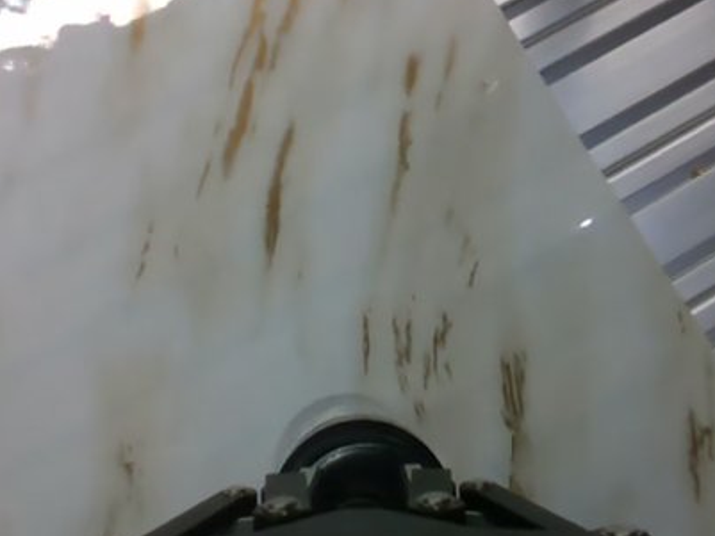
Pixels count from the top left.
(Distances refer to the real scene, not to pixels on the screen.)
The spot at (341,129) from the spot at (510,268), distance? Round it. Tell me briefly. -> About 4 inches, straight-line.
Where along the depth axis is the spot at (578,194), counting from the camera? Round it. Tell me briefly. -> 16 inches from the camera.
How far does the spot at (132,0) lie from the point of view of this shot? Round it. Tell me briefly. -> Close to 16 inches.
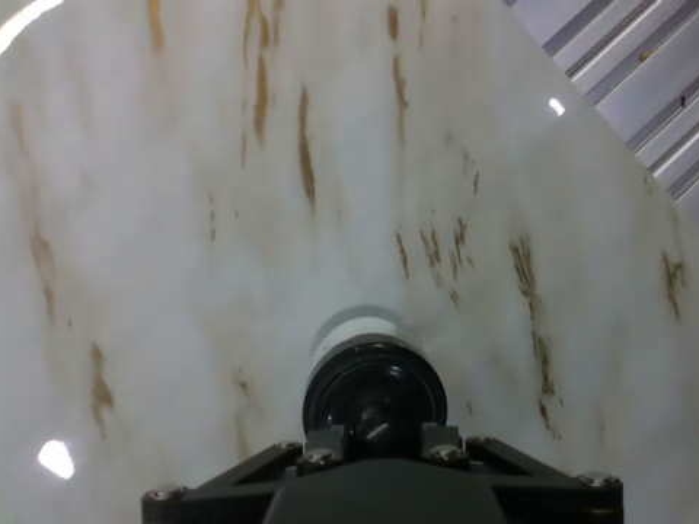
The spot at (548,265) from the spot at (232,303), distance? Round it. Tell me briefly. -> About 8 inches, straight-line.
Where along the depth axis is the spot at (693,293), counting from the camera? Round it. Tell me briefly. -> 16 inches from the camera.
How far does the spot at (548,265) lie from the point of view of this shot? Round it. Tell me briefly. -> Close to 16 inches.
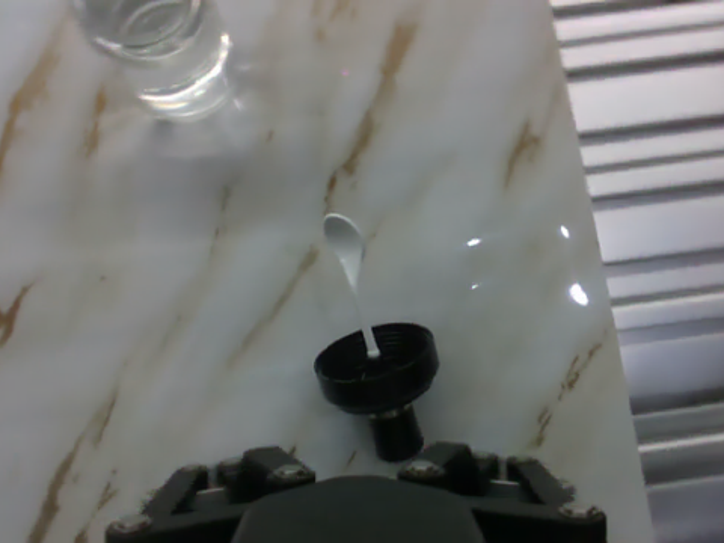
The spot at (136,469) from the spot at (601,245), distance? Round it. Tell me briefly. -> About 12 inches, straight-line.
Where along the depth axis is the spot at (255,408), counting from the camera? Round it. Tell me briefly. -> 15 inches from the camera.
How far does the spot at (495,205) lie from the point of view of this shot? Round it. Tell me briefly. -> Close to 16 inches.
